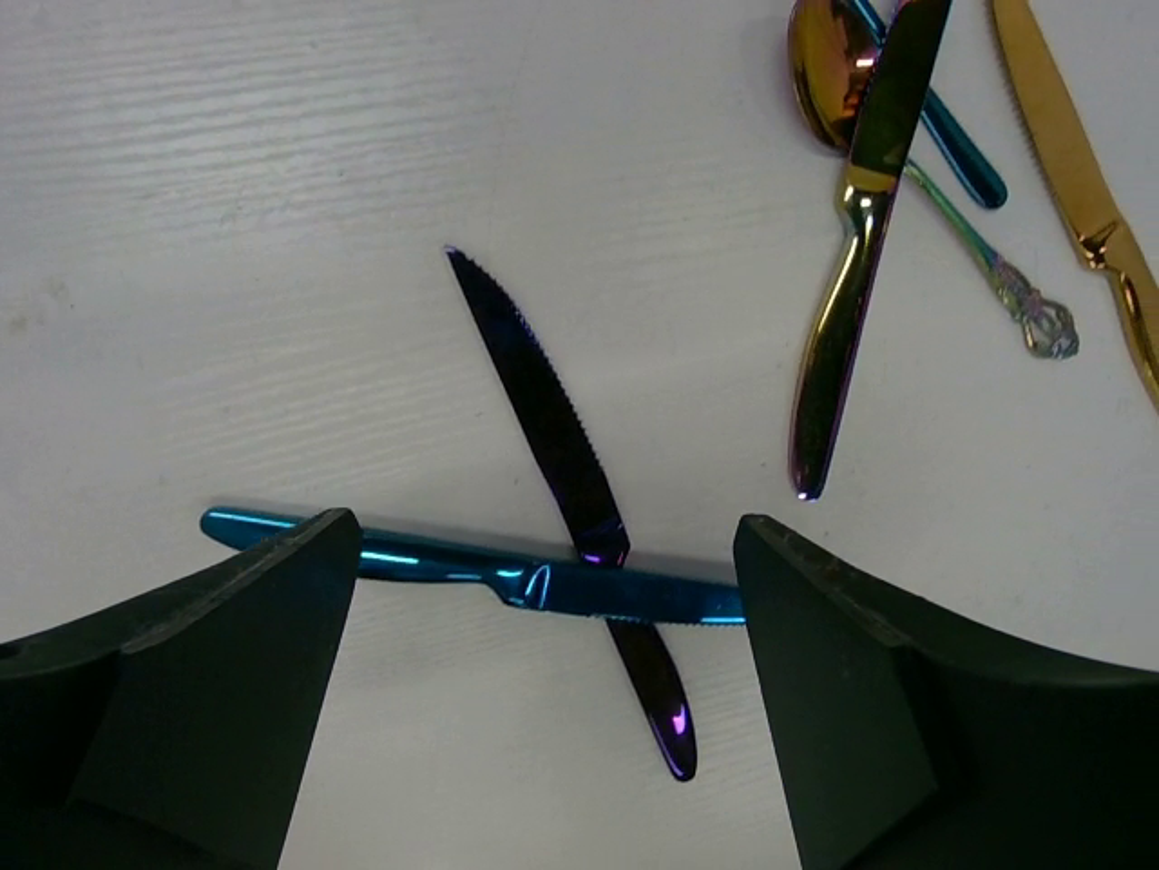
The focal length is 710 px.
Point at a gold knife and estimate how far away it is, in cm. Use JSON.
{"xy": [1100, 234], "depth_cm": 25.1}
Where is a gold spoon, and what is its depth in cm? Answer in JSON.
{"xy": [835, 53], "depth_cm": 21.1}
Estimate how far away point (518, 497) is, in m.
0.24
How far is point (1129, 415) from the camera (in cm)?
27.3
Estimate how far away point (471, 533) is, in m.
0.24
